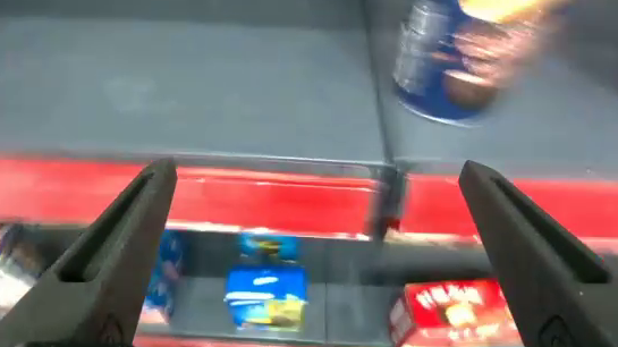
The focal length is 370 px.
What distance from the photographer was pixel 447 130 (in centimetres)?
21.8

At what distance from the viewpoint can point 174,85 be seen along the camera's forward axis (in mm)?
244

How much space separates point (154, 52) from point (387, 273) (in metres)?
0.467

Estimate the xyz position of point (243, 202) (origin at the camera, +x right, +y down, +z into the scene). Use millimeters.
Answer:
(-38, 17, 211)

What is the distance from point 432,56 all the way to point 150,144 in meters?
0.165

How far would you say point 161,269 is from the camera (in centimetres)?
50.6

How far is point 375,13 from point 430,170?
166mm

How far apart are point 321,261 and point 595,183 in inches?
17.23

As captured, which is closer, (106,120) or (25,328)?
(25,328)

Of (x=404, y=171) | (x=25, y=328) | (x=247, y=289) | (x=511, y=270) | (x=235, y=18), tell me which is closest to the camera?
(x=25, y=328)

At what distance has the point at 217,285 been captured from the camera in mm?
559

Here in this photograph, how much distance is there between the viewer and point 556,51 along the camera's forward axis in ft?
0.882

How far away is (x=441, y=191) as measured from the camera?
0.205 metres

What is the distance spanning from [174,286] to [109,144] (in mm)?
385

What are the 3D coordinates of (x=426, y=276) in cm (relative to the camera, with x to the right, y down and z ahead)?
(18.4, 16.1, 58.3)

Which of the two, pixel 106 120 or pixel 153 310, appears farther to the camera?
pixel 153 310

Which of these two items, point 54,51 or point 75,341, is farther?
point 54,51

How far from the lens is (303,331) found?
52.3cm

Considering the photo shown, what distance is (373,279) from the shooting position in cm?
58.0

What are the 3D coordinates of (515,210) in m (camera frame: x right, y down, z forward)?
(0.053, 0.010, 0.097)

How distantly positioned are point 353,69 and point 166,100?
0.127m

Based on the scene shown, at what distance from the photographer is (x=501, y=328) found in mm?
447

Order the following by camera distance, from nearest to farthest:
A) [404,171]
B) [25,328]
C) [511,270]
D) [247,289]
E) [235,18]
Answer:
[25,328], [511,270], [404,171], [235,18], [247,289]
